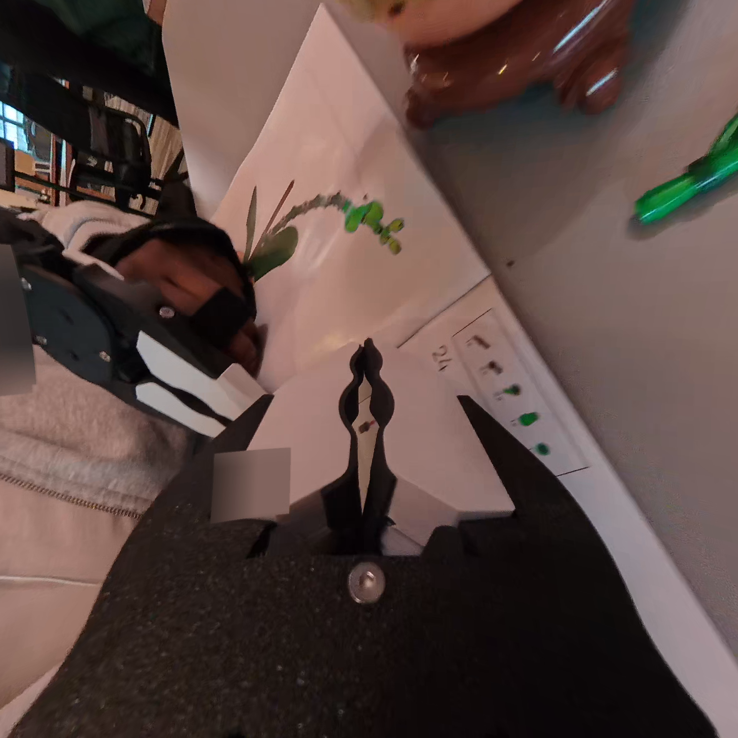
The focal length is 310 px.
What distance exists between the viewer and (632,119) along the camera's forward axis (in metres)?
0.08

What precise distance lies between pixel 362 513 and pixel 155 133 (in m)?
4.13

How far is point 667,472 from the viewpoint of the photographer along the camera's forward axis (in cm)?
7.8

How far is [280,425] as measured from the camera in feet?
0.27

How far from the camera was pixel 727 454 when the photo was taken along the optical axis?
7.1cm

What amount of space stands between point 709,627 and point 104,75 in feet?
3.57

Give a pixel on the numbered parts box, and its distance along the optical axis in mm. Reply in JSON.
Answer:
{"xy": [515, 399], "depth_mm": 102}

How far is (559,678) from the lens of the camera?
40 mm

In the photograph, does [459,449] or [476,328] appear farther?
[476,328]

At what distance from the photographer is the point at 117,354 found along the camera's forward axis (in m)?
0.16

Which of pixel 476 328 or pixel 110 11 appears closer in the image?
pixel 476 328

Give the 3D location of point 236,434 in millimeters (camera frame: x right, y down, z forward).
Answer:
(-34, 17, 80)

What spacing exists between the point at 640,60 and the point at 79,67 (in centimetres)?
100.5

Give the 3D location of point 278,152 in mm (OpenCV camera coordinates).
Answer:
(-60, -142, 204)

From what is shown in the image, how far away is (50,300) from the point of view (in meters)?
0.14

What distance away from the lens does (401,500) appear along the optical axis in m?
0.07

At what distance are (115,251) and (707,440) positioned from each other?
241 mm

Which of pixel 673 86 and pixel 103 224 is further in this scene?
pixel 103 224
